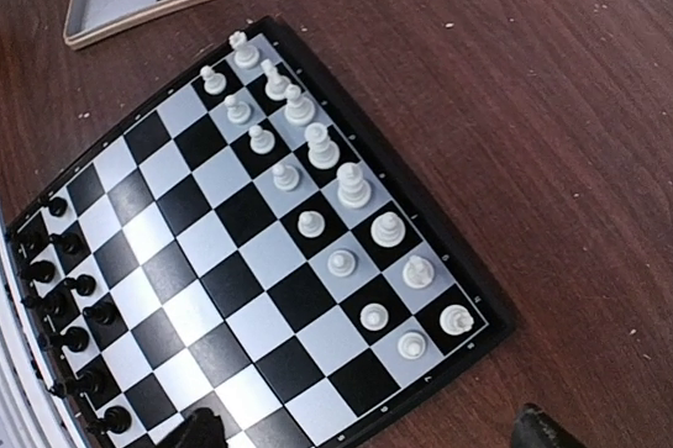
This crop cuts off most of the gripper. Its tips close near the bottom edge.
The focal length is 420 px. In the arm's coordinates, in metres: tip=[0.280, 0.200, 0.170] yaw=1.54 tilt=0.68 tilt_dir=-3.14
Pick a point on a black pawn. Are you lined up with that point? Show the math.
Black pawn: at (115, 421)
Where the gripper would land, going straight down: (374, 367)
Gap right in the picture ~ -0.172 m
Gap up in the picture ~ -0.047 m
Picture right, in the arm's axes = (cos(yaw), sin(yaw)) = (cos(1.54), sin(1.54)) = (0.031, 1.000)
Picture up, in the arm's axes = (-sin(yaw), cos(yaw)) = (-1.000, 0.031)
Move = gap right * picture right + gap up * picture up = -0.172 * (0.031, 1.000) + (-0.047) * (-1.000, 0.031) = (0.042, -0.173) m
Goal = tip + move = (0.280, 0.200) + (0.042, -0.173) = (0.322, 0.027) m
Length of the move = sqrt(0.042**2 + (-0.173)**2) = 0.178 m
Lined up (within 0.02 m)? 0.178 >= 0.02, so no
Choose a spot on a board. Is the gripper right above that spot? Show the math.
Board: at (236, 325)
Where the gripper would land, going straight down: (374, 367)
Gap right in the picture ~ -0.083 m
Gap up in the picture ~ 0.024 m
Picture right, in the arm's axes = (cos(yaw), sin(yaw)) = (cos(1.54), sin(1.54)) = (0.031, 1.000)
Picture up, in the arm's axes = (-sin(yaw), cos(yaw)) = (-1.000, 0.031)
Move = gap right * picture right + gap up * picture up = -0.083 * (0.031, 1.000) + 0.024 * (-1.000, 0.031) = (-0.027, -0.082) m
Goal = tip + move = (0.280, 0.200) + (-0.027, -0.082) = (0.253, 0.118) m
Length of the move = sqrt((-0.027)**2 + (-0.082)**2) = 0.086 m
Lined up (within 0.02 m)? 0.086 >= 0.02, so no
